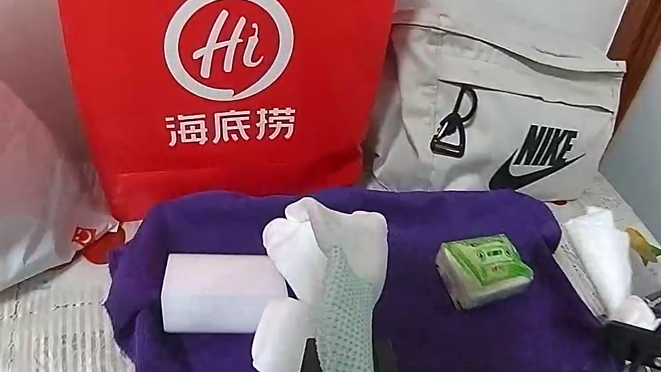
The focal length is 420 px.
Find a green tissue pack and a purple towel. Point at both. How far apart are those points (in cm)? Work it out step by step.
Green tissue pack: at (486, 273), depth ~ 31.8 cm
Purple towel: at (489, 351), depth ~ 29.9 cm
Difference across the image ~ 5.9 cm
Depth difference = 31.8 - 29.9 = 1.9 cm
Total distance = sqrt(difference across the image**2 + depth difference**2) = sqrt(5.9**2 + 1.9**2) = 6.2 cm
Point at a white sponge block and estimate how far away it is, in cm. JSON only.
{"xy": [217, 294], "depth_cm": 25.5}
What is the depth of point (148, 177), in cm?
30.1
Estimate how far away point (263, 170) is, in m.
0.325
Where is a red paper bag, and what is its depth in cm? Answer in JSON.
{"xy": [231, 45], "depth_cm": 24.1}
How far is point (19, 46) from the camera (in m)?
0.263
